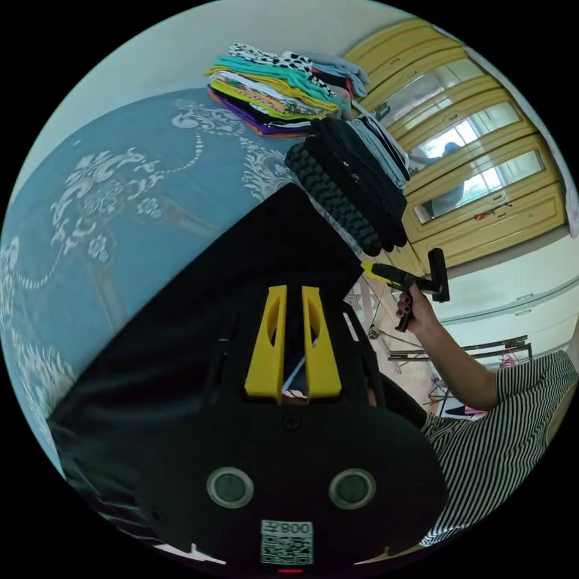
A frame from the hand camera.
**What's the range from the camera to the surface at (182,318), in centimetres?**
28 cm

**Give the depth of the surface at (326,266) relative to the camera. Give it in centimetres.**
49 cm

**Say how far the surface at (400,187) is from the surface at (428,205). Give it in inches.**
40 in

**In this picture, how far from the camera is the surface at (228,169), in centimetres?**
40 cm

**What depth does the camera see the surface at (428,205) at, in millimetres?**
1258 mm

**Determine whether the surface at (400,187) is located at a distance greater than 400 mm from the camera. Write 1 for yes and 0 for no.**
1

